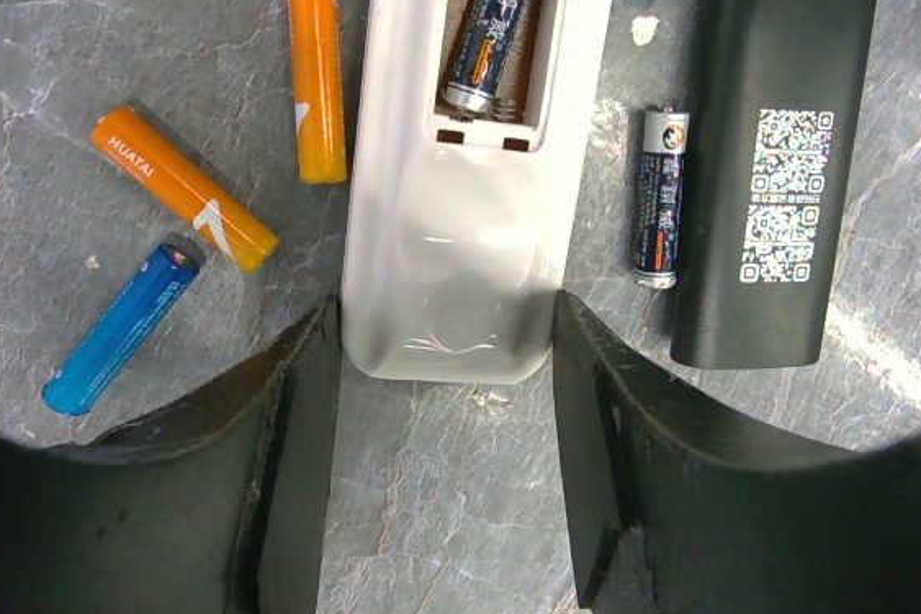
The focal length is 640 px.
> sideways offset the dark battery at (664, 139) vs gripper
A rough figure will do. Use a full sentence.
The TCP must translate sideways to align with the dark battery at (664, 139), by 5 cm to the right.
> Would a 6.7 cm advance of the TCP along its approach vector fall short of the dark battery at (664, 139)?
Nope.
